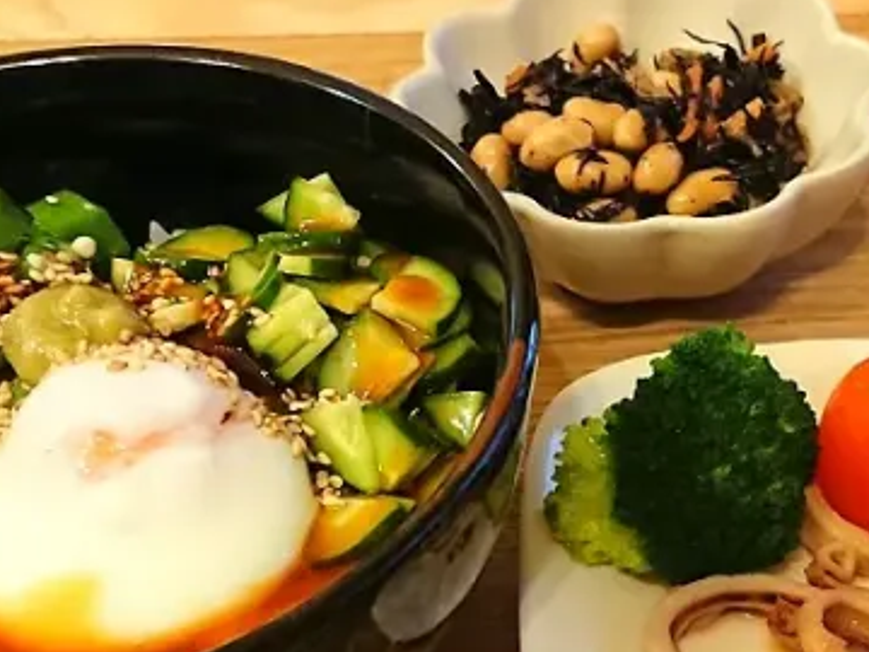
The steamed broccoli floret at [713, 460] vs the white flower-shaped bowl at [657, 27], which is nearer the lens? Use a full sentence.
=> Looking at the steamed broccoli floret at [713, 460] and the white flower-shaped bowl at [657, 27], what sits nearer the lens is the steamed broccoli floret.
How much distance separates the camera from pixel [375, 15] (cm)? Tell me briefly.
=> The distance between the lens and pixel [375, 15] is 58.7 cm.
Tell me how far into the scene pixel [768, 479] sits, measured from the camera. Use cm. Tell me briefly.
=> In camera coordinates, pixel [768, 479] has a depth of 42.7 cm.
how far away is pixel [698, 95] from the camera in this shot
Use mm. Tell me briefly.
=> The distance from the camera to pixel [698, 95] is 516 mm.
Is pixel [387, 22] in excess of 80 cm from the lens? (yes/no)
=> No
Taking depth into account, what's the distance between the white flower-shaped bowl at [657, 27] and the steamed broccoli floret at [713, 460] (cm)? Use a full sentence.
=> The distance from the white flower-shaped bowl at [657, 27] to the steamed broccoli floret at [713, 460] is 17.3 cm.
